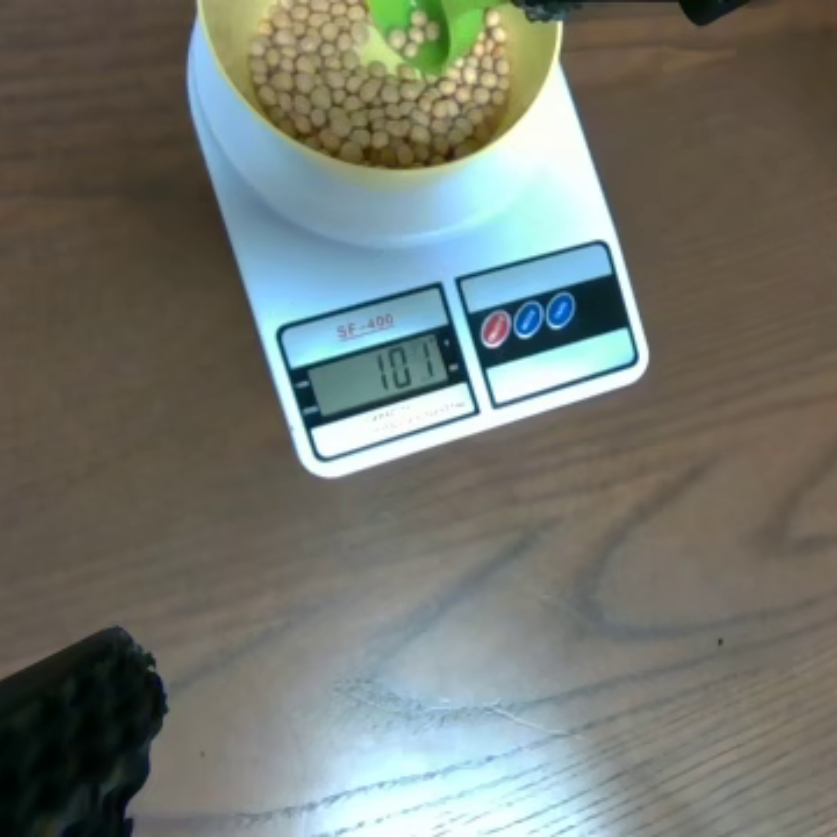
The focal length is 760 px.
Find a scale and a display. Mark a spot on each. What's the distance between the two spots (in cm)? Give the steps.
Scale: at (449, 333), depth ≈ 30.7 cm
Display: at (403, 368), depth ≈ 30.4 cm
Offset across the image ≈ 2.3 cm
Depth offset = 30.7 - 30.4 = 0.3 cm
Distance = √(offset across the image² + depth offset²) = √(2.3² + 0.3²) = 2.3 cm
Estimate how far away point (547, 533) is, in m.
0.327
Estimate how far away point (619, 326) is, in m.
0.324
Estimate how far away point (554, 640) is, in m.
0.323
